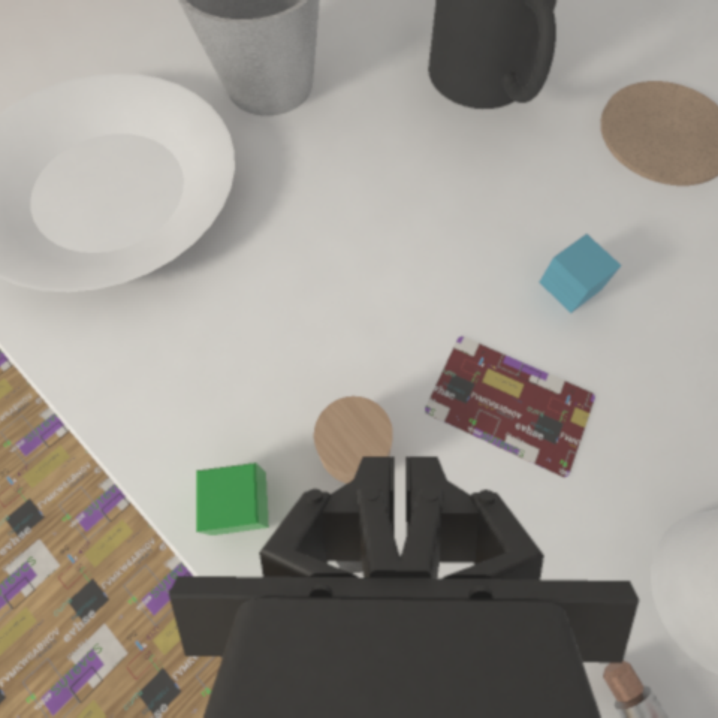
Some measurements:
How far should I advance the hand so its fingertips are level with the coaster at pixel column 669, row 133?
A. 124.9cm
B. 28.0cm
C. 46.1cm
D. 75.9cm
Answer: B.
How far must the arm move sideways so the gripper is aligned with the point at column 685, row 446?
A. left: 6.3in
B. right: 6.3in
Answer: B.
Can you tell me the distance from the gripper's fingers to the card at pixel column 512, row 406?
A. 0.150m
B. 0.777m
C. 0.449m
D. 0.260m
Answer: A.
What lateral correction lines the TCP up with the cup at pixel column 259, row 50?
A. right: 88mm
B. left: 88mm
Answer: B.
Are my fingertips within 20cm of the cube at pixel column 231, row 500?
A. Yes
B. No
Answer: A.
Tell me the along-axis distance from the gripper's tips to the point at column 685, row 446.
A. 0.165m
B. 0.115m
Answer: B.
